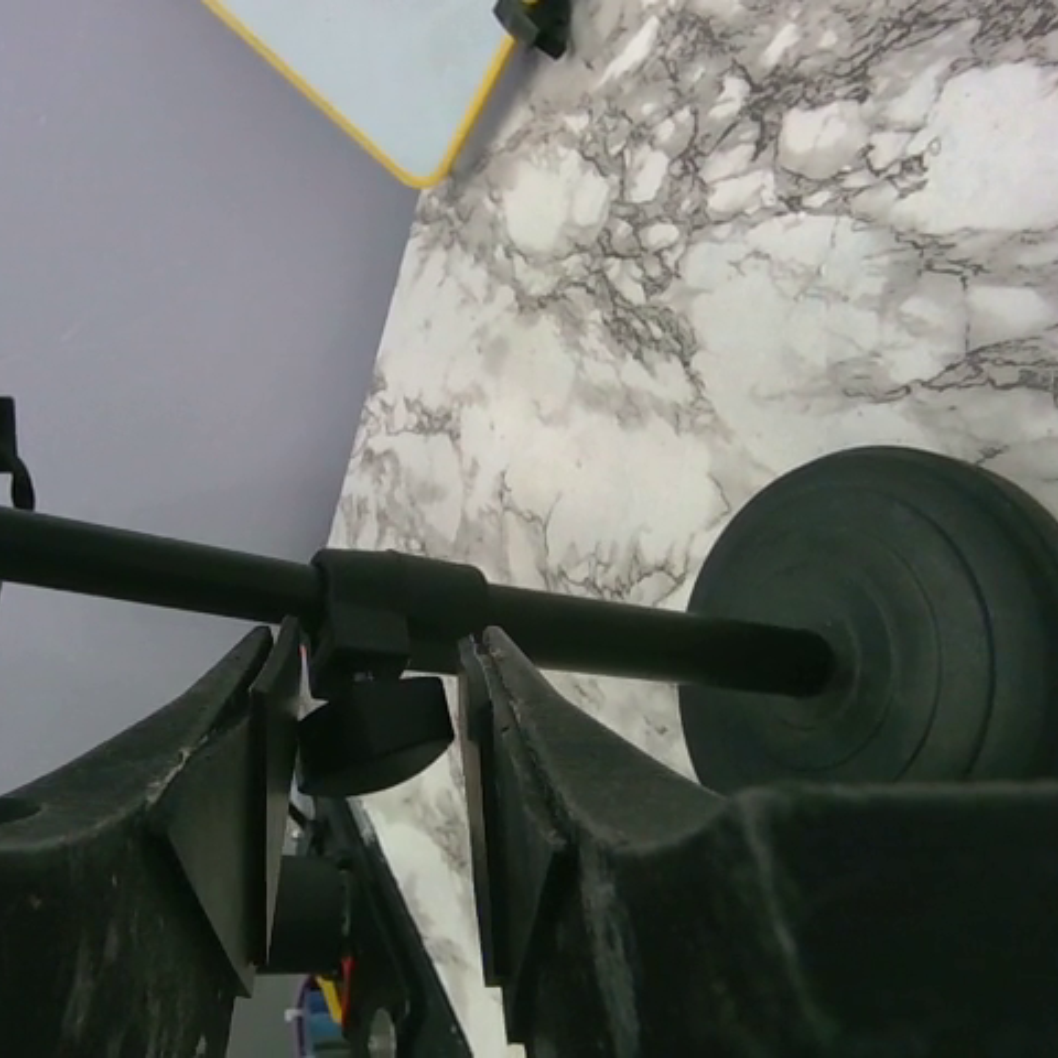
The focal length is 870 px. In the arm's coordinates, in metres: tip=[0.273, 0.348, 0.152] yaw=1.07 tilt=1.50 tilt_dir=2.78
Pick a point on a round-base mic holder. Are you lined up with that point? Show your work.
Round-base mic holder: at (384, 728)
Going straight down, the gripper lands at: (385, 648)
Error right in the picture ≈ 0.006 m
Error up in the picture ≈ -0.016 m
Picture right, in the arm's axes = (cos(yaw), sin(yaw)) = (cos(1.07), sin(1.07)) = (0.480, 0.877)
Picture up, in the arm's axes = (-sin(yaw), cos(yaw)) = (-0.877, 0.480)
Move = error right × picture right + error up × picture up = 0.006 × (0.480, 0.877) + (-0.016) × (-0.877, 0.480) = (0.017, -0.002) m
New position = tip + move = (0.273, 0.348) + (0.017, -0.002) = (0.290, 0.346) m
Length of the move = √(0.017² + (-0.002)²) = 0.017 m
Lined up (within 0.02 m)? 0.017 < 0.02, so yes
